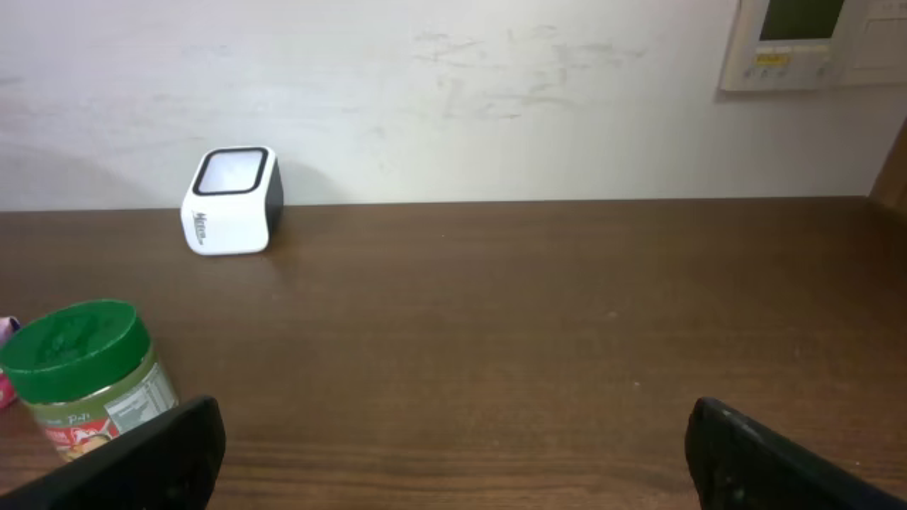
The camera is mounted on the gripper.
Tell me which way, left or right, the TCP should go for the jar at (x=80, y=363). The lateral correction needed for the jar at (x=80, y=363) is to the left.
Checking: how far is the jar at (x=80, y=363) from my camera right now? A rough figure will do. Measured from the camera, the jar at (x=80, y=363) is 10 inches away.
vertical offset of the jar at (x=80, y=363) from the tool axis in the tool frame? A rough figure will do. The gripper's vertical error to the jar at (x=80, y=363), expressed in its own frame, is 3 inches down.
